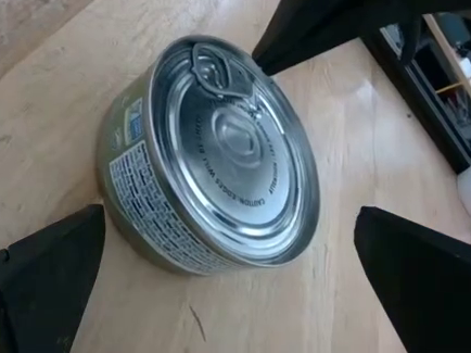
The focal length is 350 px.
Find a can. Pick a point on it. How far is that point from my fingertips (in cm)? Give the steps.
Where the fingertips would meet: pixel (228, 218), depth ≈ 10.9 cm
Can: pixel (186, 191), depth ≈ 9.2 cm
Forward = object depth − fingertip depth = 9.2 − 10.9 = -1.7 cm
Right of the fingertips ≈ -1.3 cm
Down from the fingertips ≈ -1.0 cm
Distance = √(forward² + right² + down²) = √((-1.7)² + (-1.3)² + (-1.0)²) = 2.4 cm
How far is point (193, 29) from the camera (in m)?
0.17
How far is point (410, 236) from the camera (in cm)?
8.1
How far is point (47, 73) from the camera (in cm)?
10.4
